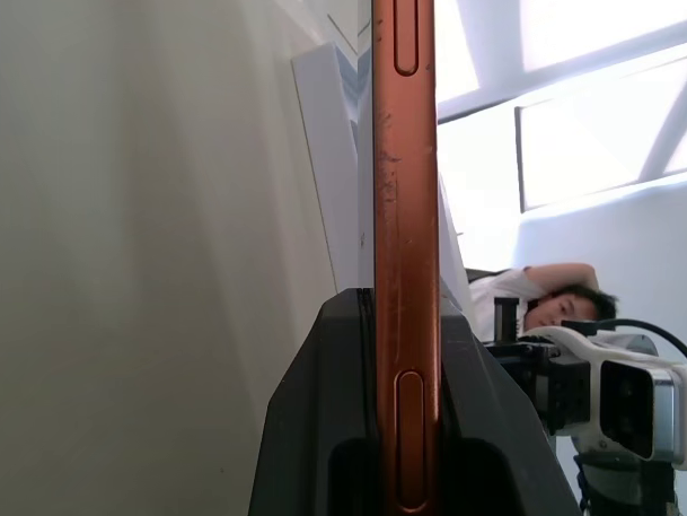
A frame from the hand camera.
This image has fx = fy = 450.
**Question:** Camera-wise, the point at (148, 191) or the point at (254, 138), which is closer?
**Answer:** The point at (148, 191).

**Question:** Measure the point at (148, 191) to the phone near (406, 160), straight line.
**Answer:** 3in.

**Question:** Can you tell me which is farther away, the point at (202, 318) or the phone near (406, 160)?
**Answer:** The point at (202, 318).

**Question:** In this picture, how far from the camera is the point at (91, 123)?
**Answer:** 4in.

**Question:** How far back from the lens is the point at (33, 178)?
**Answer:** 4in.

